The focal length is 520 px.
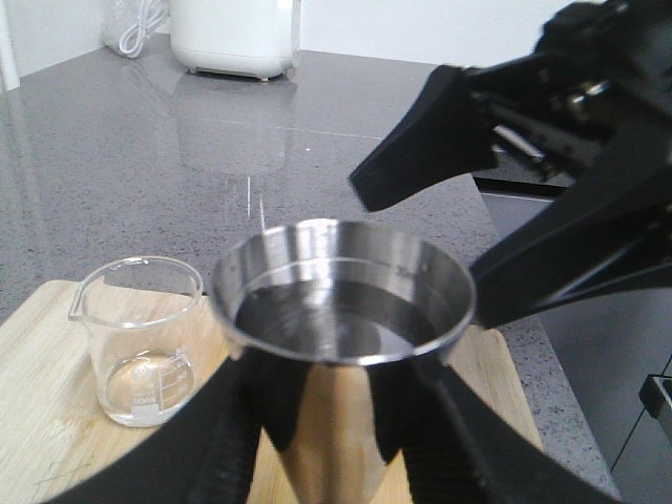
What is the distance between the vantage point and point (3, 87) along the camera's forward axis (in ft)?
2.267

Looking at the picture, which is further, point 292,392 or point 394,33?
point 394,33

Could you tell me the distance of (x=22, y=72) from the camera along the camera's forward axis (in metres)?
0.757

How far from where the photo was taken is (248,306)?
0.109 m

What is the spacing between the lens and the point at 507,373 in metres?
0.283

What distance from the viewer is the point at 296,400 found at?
8.5 centimetres

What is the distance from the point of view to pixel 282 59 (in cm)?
87.0

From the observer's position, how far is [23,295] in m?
0.328

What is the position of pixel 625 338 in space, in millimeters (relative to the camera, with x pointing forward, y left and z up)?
(796, -439, -164)

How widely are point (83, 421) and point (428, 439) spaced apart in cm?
19.5

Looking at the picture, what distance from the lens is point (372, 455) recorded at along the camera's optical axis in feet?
0.321

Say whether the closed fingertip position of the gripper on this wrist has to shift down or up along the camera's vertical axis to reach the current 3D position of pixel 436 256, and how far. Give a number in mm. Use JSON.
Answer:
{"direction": "up", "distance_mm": 28}

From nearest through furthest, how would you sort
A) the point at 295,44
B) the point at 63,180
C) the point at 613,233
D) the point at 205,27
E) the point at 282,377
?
the point at 282,377 < the point at 613,233 < the point at 63,180 < the point at 205,27 < the point at 295,44

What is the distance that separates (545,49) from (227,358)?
0.614 ft

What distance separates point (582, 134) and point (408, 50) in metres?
1.011

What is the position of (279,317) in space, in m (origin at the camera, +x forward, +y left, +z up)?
(0.116, 0.013, -0.019)

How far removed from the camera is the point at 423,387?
0.293 ft

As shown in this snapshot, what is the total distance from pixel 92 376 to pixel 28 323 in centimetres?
5.7

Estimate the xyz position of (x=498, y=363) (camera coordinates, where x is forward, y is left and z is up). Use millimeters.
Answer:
(290, -90, -74)

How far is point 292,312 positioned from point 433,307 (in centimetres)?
3.1

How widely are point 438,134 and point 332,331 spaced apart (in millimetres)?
147

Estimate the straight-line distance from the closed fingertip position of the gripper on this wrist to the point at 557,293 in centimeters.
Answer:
9.1

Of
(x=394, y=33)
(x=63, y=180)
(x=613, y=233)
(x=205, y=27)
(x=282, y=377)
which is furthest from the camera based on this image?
(x=394, y=33)

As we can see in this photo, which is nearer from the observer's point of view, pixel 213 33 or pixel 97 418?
pixel 97 418

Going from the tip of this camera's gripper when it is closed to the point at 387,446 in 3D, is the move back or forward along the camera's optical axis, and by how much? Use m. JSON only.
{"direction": "back", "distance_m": 0.018}

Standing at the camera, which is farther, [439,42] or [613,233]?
[439,42]

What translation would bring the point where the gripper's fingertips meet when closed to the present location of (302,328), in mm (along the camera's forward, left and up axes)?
(1, 7, 11)
